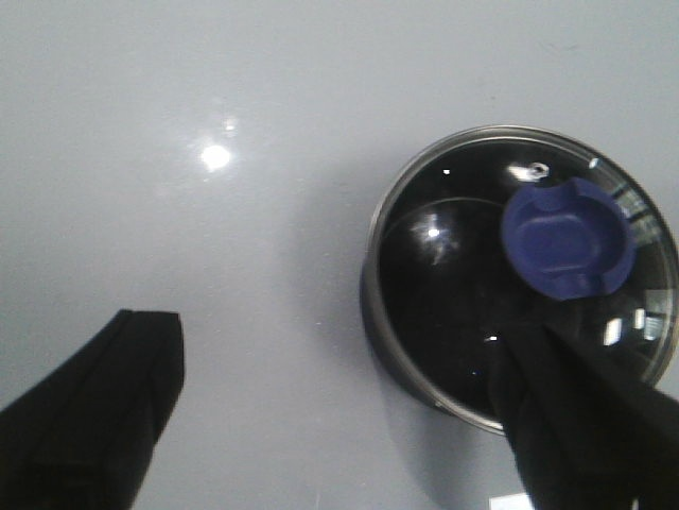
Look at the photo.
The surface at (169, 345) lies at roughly 0.09 m from the camera.
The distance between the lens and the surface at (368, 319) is 0.33 m.
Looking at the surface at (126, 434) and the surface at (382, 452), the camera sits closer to the surface at (126, 434).
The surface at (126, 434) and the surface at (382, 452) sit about 0.28 m from each other.
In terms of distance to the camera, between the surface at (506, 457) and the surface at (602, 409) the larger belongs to the surface at (506, 457).
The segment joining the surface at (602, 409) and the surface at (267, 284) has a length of 0.29 m.
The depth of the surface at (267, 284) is 0.36 m.
